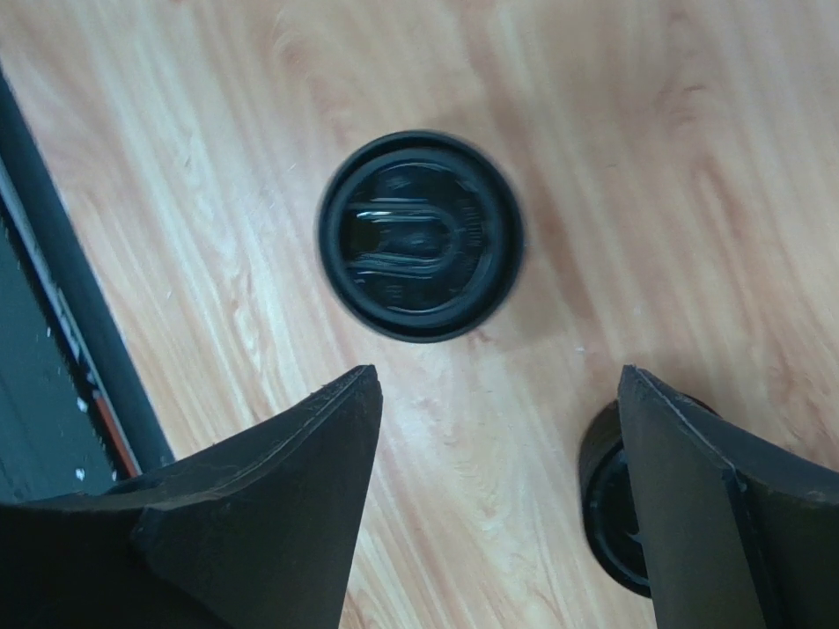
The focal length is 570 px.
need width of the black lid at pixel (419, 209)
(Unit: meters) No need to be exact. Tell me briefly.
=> The real width of the black lid at pixel (419, 209) is roughly 0.09 m.
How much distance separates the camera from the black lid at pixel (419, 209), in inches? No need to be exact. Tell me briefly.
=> The z-distance from the camera to the black lid at pixel (419, 209) is 9 in.
